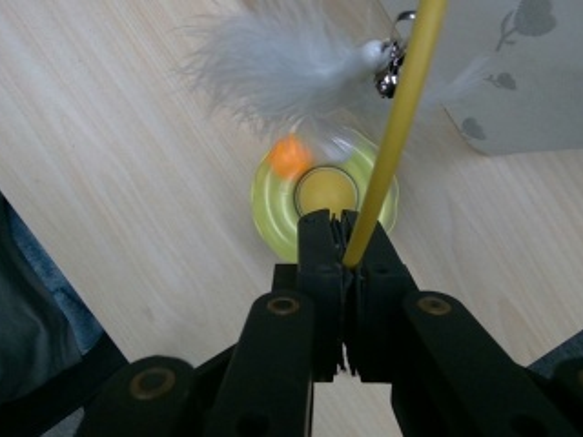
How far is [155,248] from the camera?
0.918 feet

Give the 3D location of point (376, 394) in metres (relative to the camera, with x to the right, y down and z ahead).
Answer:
(0.064, 0.133, 0.296)

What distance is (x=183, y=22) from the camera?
26.6 cm

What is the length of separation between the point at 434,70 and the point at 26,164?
27.8cm

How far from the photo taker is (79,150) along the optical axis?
0.272m

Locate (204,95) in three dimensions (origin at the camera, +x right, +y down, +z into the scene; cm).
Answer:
(-5.9, -8.4, 27.1)

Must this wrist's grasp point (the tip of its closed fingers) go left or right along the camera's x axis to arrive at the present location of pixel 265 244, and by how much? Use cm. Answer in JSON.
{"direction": "left", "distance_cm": 3.0}

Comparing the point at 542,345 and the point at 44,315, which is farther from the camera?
the point at 44,315

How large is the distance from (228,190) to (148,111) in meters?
0.076

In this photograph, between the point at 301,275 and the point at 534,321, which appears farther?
the point at 534,321

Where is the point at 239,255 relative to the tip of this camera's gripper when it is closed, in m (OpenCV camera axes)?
(-0.048, 0.020, 0.170)

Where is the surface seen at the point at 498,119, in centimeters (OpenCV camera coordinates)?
(12.1, -5.8, 22.8)

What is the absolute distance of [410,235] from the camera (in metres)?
0.285

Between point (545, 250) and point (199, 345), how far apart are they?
0.264 meters

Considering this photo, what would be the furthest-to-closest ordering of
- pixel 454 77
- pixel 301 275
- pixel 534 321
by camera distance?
pixel 534 321 > pixel 454 77 > pixel 301 275

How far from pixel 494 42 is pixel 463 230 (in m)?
0.139

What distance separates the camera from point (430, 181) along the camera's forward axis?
11.06 inches

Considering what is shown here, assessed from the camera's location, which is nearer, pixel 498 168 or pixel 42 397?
pixel 498 168

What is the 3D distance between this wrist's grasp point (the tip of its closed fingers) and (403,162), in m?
0.186

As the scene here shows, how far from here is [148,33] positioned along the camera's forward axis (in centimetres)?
26.6

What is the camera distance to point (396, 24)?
0.854 feet

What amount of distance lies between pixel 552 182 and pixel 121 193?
30.9cm

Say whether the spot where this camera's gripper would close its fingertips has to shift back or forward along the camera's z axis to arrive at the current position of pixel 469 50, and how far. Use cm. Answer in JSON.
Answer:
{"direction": "forward", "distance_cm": 9.4}

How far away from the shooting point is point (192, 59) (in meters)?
0.269

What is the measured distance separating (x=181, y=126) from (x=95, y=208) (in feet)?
0.270

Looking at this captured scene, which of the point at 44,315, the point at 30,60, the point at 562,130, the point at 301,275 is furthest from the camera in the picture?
the point at 44,315

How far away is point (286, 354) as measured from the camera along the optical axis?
6.1 cm
